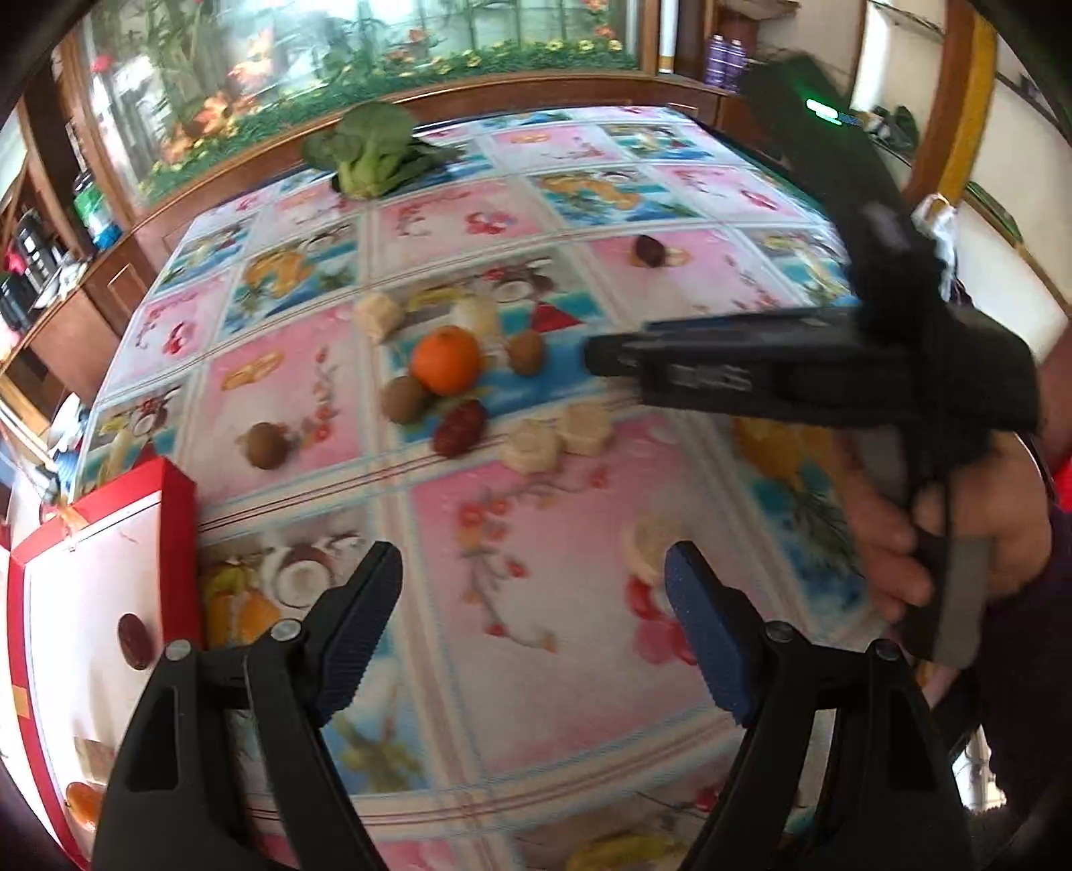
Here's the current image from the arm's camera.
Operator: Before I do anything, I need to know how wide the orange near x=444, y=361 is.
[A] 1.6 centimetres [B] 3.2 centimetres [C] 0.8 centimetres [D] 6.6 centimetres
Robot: [B]
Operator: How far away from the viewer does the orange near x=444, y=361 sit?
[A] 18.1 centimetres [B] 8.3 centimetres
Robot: [A]
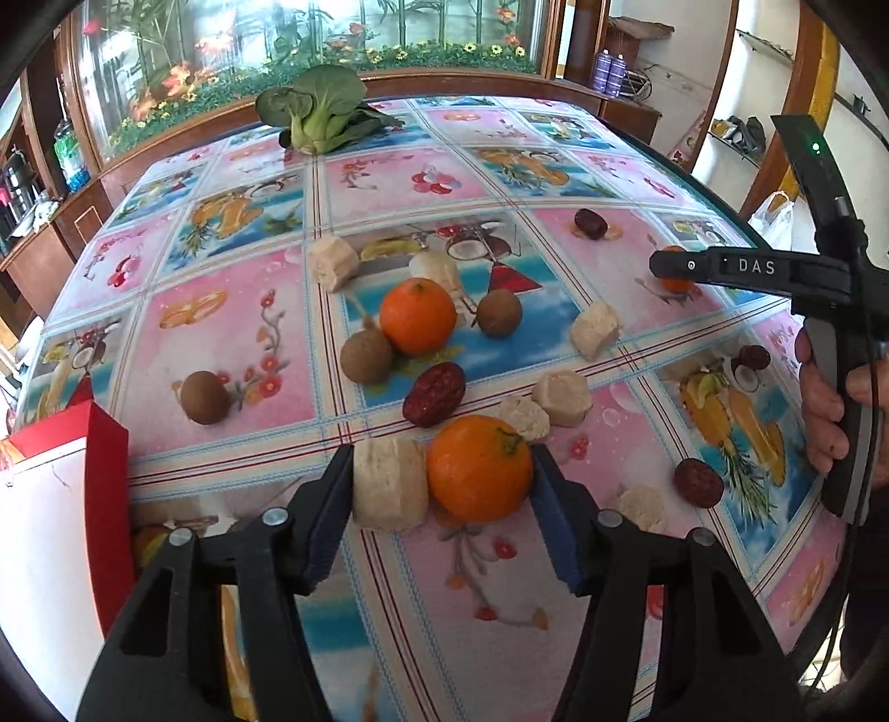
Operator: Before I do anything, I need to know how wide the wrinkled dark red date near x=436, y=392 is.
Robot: 1.9 centimetres
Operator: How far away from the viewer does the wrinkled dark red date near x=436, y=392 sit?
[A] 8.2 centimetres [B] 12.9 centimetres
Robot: [B]
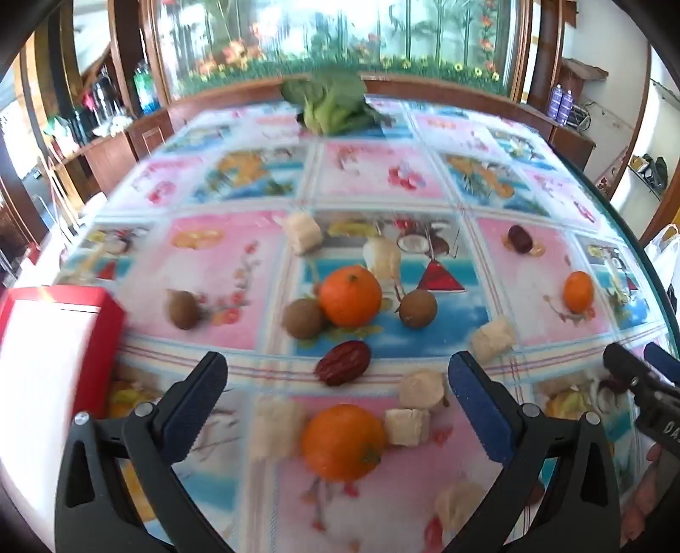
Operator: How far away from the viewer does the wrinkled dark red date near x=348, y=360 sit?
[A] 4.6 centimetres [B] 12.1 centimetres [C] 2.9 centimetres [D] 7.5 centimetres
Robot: [B]
